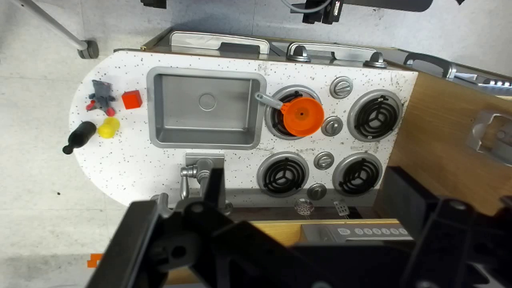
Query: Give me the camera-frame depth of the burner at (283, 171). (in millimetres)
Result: It's roughly 728 mm from the lens.
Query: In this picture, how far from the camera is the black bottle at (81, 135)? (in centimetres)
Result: About 58.5 cm from the camera.
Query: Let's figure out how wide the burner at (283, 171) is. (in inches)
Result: It's about 5.1 in across.
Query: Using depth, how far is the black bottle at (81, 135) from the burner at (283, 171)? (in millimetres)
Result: About 449 mm.
